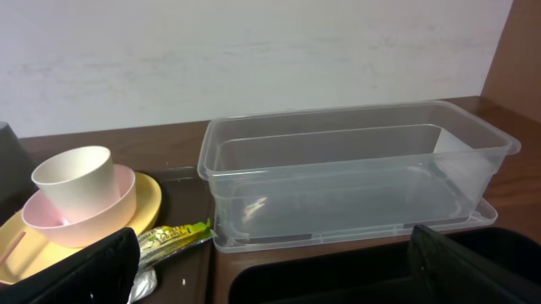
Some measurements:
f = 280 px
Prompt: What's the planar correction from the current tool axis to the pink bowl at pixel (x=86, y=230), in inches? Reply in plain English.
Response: The sideways and vertical offset from the gripper's axis to the pink bowl at pixel (x=86, y=230) is 7.6 in to the left and 4.9 in down.

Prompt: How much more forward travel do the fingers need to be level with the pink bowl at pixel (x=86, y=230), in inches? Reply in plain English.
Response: The approach-axis offset between the TCP and the pink bowl at pixel (x=86, y=230) is 6.1 in.

